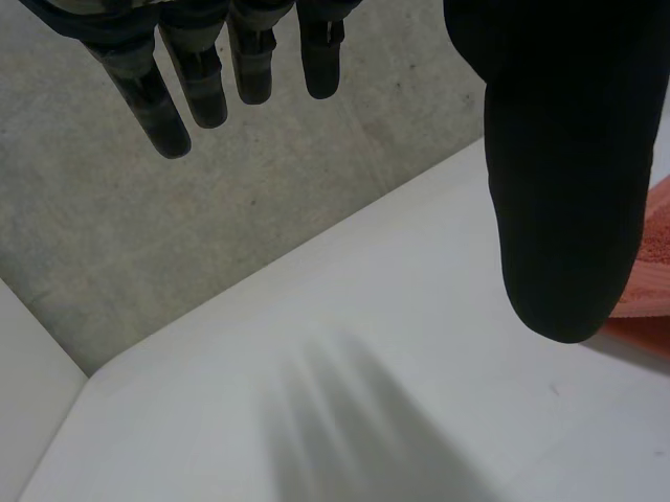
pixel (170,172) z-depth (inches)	24
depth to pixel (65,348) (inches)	25
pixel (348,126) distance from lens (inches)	27
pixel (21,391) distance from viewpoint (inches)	19
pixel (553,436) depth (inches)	7
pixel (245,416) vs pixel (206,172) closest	pixel (245,416)
